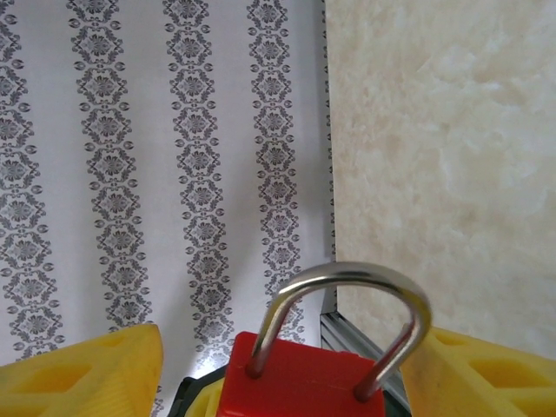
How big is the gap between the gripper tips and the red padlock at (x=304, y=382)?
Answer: 1.3 centimetres
